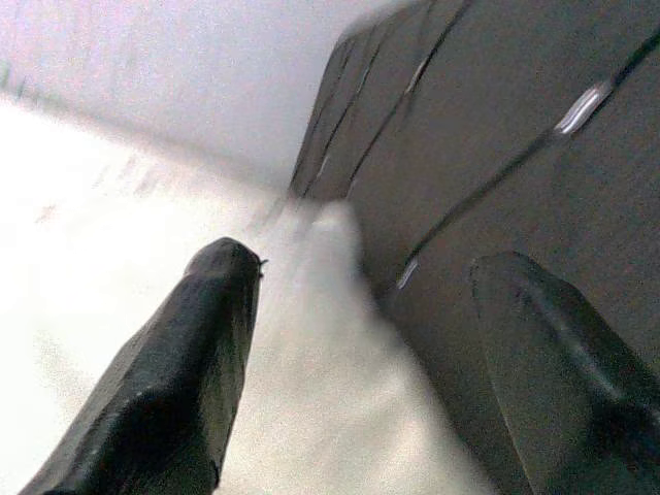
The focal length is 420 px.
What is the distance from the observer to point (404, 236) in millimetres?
392

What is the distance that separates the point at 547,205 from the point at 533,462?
0.647 feet

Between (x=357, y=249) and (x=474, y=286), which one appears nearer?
(x=474, y=286)

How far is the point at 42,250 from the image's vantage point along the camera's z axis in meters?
0.25

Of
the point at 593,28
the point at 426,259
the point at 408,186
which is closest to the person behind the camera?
the point at 593,28

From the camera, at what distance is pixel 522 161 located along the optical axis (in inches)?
10.60

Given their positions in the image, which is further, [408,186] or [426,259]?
[408,186]

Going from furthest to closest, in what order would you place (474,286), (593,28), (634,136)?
(593,28) > (634,136) > (474,286)

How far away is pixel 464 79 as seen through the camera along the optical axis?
1.213 ft

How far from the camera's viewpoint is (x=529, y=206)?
0.25m

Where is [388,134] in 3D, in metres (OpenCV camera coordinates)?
(0.072, -0.134, 0.512)

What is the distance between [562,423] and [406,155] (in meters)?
0.40

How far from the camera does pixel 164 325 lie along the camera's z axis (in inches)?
2.53

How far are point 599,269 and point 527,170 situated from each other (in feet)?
0.29

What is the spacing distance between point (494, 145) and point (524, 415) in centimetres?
26.0

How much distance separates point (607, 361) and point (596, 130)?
20.5 centimetres

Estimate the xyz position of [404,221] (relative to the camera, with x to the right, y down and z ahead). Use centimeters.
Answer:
(7.2, -2.3, 40.2)

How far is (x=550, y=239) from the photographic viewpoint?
0.756 feet

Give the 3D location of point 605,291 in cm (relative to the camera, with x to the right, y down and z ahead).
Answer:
(12.6, 2.1, 19.2)

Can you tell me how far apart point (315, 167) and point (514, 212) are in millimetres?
586

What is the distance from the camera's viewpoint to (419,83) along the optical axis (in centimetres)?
46.7

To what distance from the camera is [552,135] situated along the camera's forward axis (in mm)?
252

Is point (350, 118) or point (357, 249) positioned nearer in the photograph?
point (357, 249)
